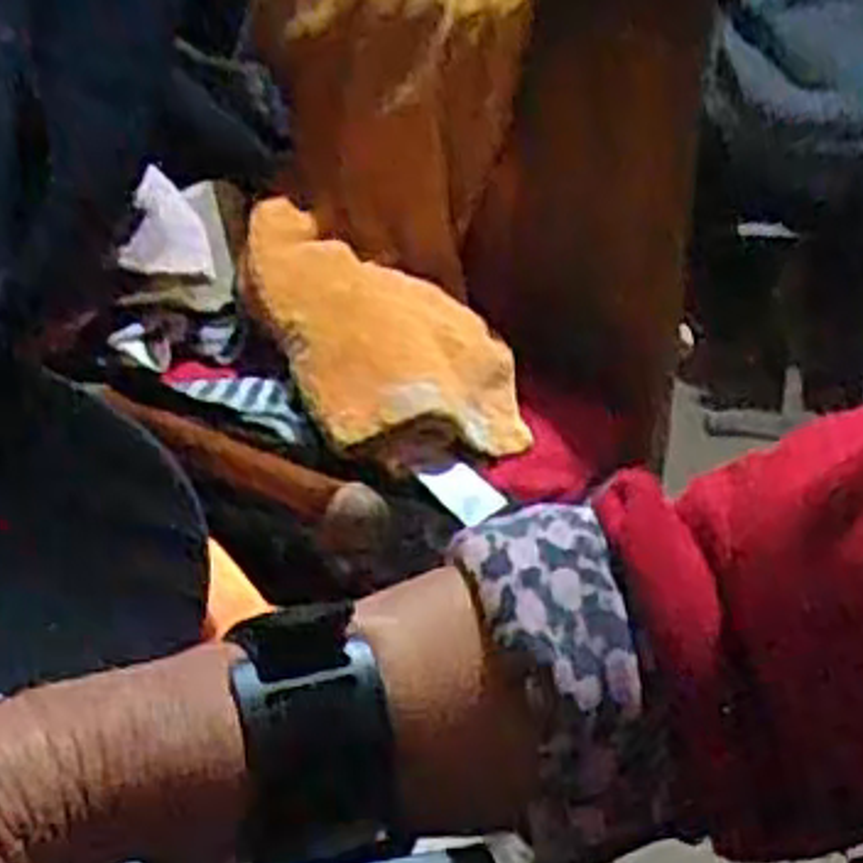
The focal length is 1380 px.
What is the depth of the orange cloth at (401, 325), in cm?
68.1
